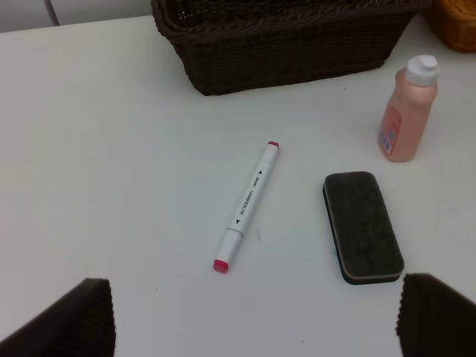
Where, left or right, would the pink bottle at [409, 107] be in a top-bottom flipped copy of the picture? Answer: right
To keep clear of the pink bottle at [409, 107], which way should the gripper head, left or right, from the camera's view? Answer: left
